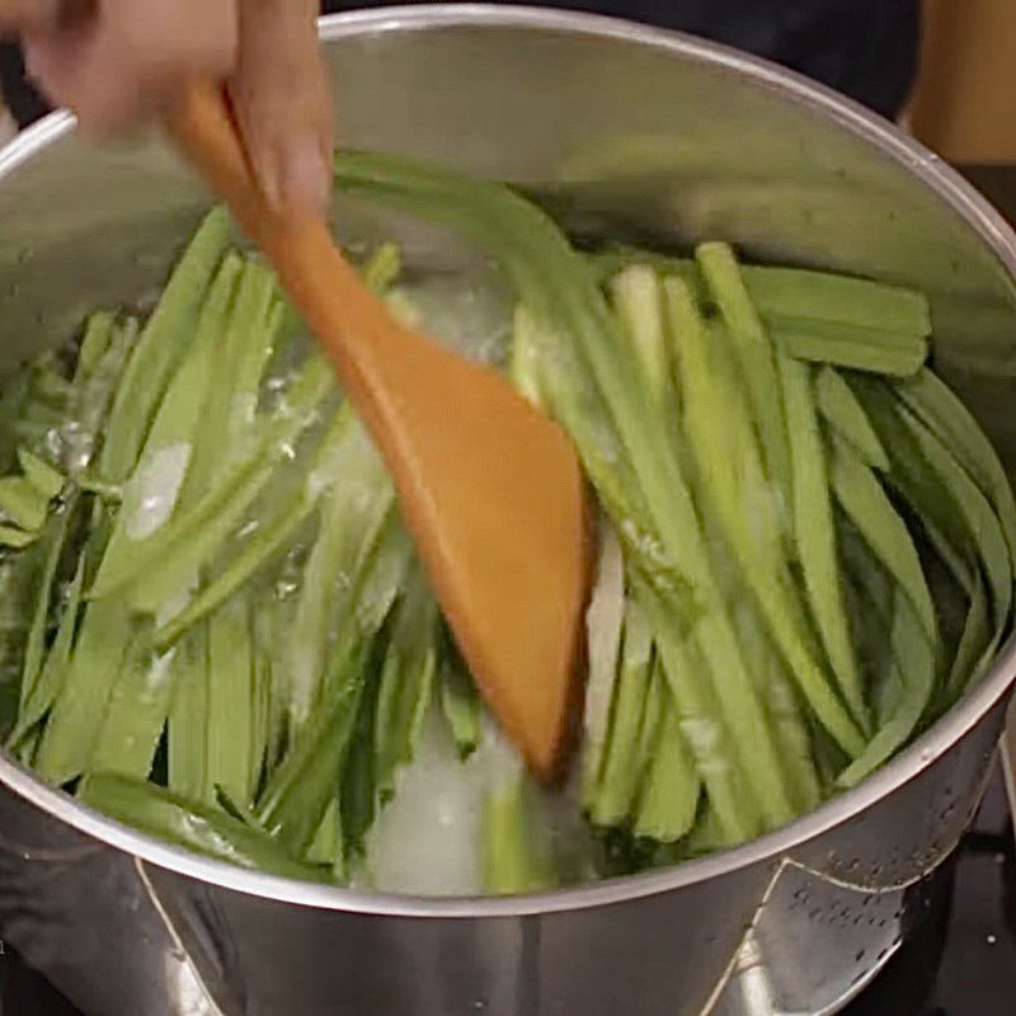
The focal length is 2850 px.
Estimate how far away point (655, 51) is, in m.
0.79
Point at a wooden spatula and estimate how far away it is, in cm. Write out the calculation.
Pixel: (440, 461)
Opposite edges: (206, 85), (567, 741)
Span in pixels = √((567 − 206)² + (741 − 85)²) = 749 px
Actual span ≈ 19.5 cm
Distance from the camera = focal length × actual span / span in pixels = 2850 × 19.5 / 749 = 74.2 cm
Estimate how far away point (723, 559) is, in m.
0.80
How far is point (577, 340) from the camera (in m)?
0.84
